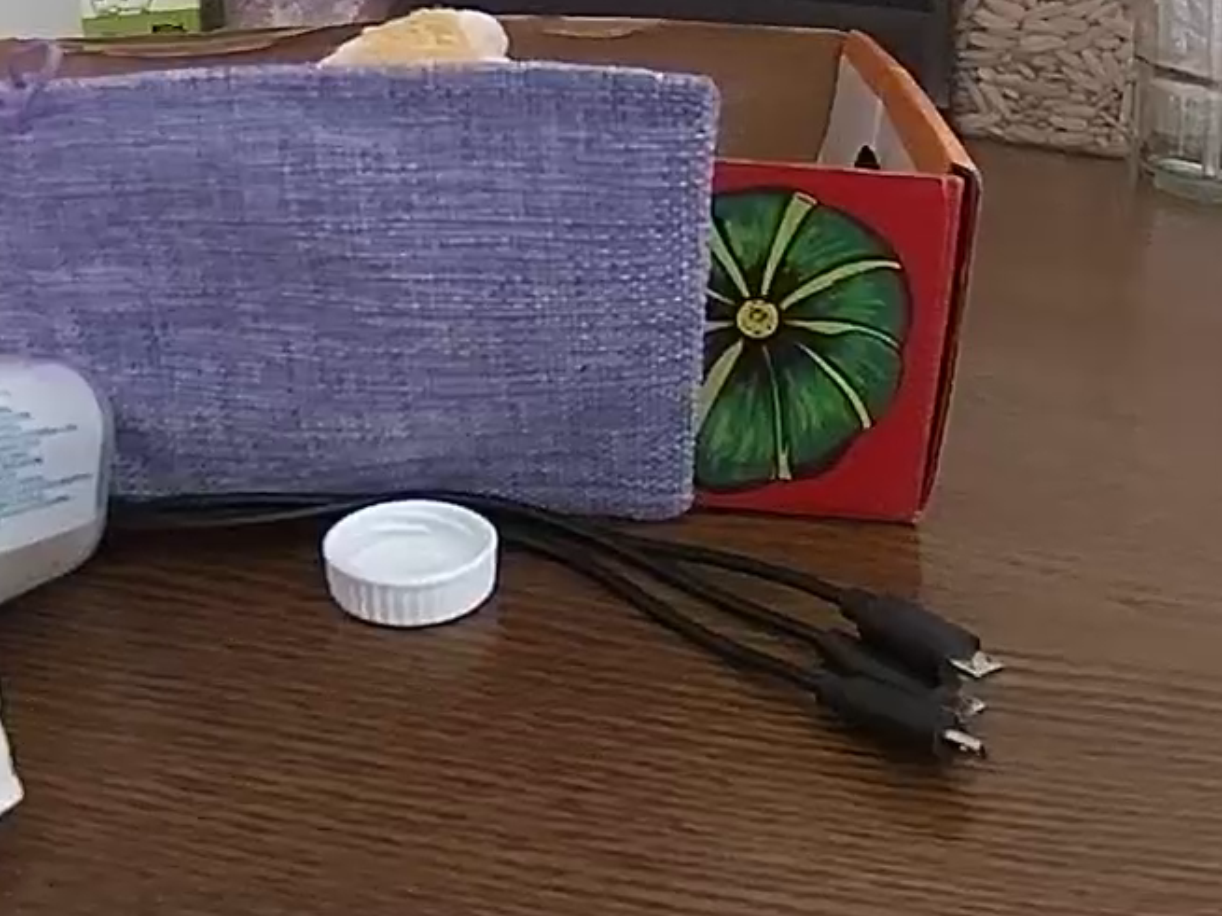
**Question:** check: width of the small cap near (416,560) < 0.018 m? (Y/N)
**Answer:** N

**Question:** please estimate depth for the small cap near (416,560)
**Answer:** 23.8 cm

